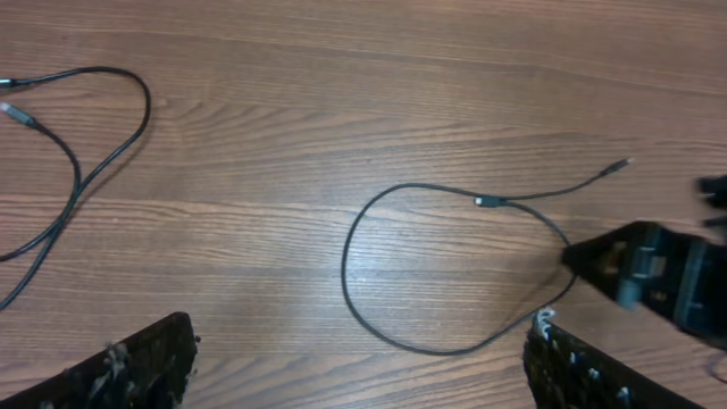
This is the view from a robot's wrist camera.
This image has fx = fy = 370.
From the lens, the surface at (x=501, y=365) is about 16.5 in away.
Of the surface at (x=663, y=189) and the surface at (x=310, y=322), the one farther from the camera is the surface at (x=663, y=189).
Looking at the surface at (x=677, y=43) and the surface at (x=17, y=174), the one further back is the surface at (x=677, y=43).
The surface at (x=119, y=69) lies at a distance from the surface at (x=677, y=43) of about 32.0 in.
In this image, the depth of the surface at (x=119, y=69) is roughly 16.7 in.
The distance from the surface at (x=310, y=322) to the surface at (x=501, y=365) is 8.8 in.
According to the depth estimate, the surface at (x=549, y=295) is 17.6 in from the camera.
